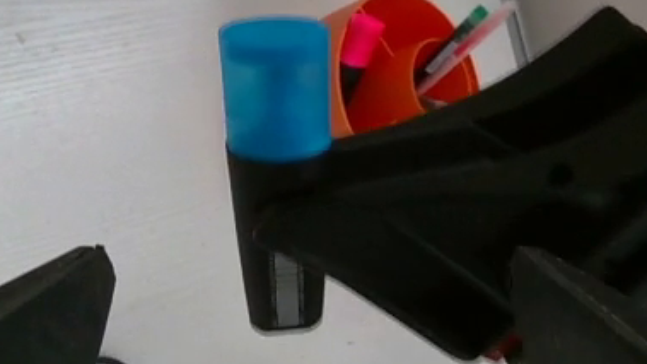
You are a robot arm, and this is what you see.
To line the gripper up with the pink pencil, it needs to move 12 centimetres right.
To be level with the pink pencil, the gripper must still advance 29 centimetres.
